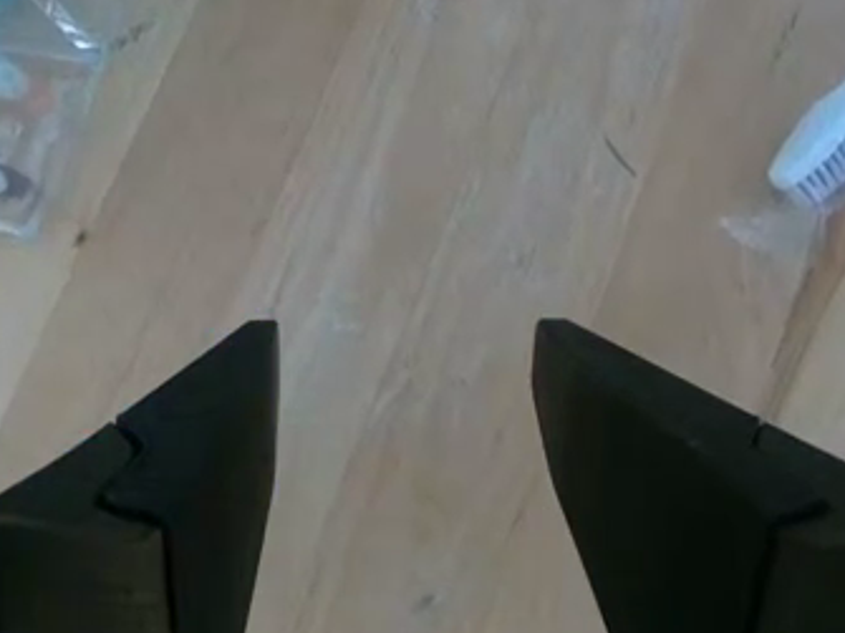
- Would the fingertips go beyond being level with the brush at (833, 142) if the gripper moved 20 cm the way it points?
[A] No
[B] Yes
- B
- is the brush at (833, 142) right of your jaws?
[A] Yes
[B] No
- A
